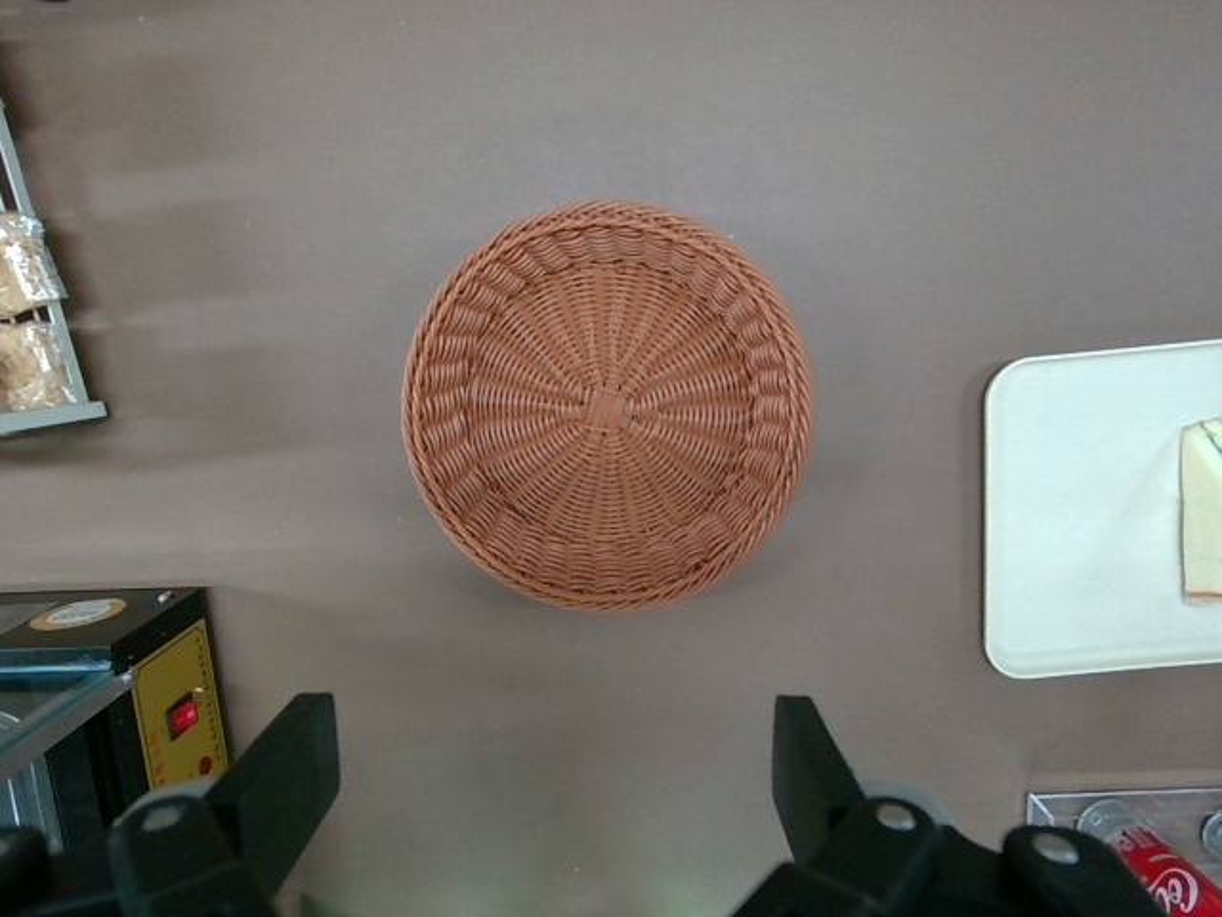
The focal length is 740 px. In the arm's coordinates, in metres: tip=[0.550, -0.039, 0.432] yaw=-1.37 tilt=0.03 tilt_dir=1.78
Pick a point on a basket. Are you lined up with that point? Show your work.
Basket: at (608, 404)
Spot straight below the gripper: (614, 446)
Offset right in the picture ~ -0.004 m
Offset up in the picture ~ 0.034 m
Picture right, in the arm's axes = (cos(yaw), sin(yaw)) = (cos(-1.37), sin(-1.37)) = (0.199, -0.980)
Picture up, in the arm's axes = (-sin(yaw), cos(yaw)) = (0.980, 0.199)
Move = offset right * picture right + offset up * picture up = -0.004 * (0.199, -0.980) + 0.034 * (0.980, 0.199) = (0.033, 0.011) m
Goal = tip + move = (0.550, -0.039) + (0.033, 0.011) = (0.583, -0.028) m
Length of the move = sqrt(0.033**2 + 0.011**2) = 0.035 m
Lined up (within 0.02 m)? 0.035 >= 0.02, so no
